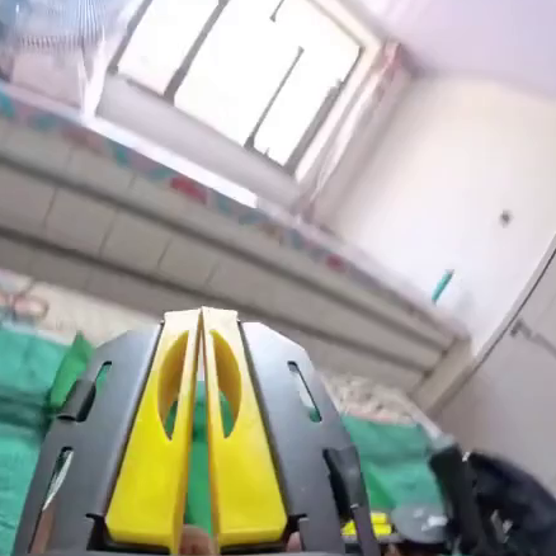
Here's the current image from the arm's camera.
Compare the depth of point (371,286) and point (210,15). Which is farther?
point (210,15)
What is the depth value of point (283,113)? In m, please.
5.16 metres
how far is point (283,113) from point (371,286) in real life
In m, please.
3.41 metres
what depth is point (385,212) at
In m, please.
5.37 metres
Between point (243,56) and point (312,144), what's closest to the camera?
point (243,56)
Length of the straight line joining point (312,144) and point (136,105)? In m, please.
2.75 metres
In this photo, does point (136,105) lie less than 9 metres from the point the shot was taken from? Write 1 for yes and 0 for no.
1
